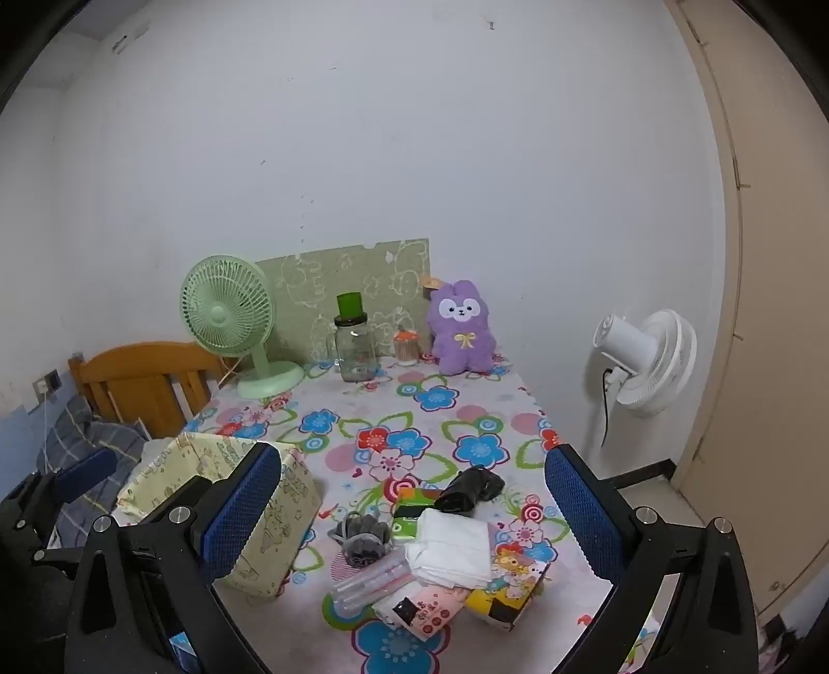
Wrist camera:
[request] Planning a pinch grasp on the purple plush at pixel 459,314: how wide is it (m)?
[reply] 0.122
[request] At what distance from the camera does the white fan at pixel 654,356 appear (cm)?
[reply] 60.9
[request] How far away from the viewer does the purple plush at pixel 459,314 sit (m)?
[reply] 0.688
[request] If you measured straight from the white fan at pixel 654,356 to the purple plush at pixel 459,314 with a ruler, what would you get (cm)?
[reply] 49.8
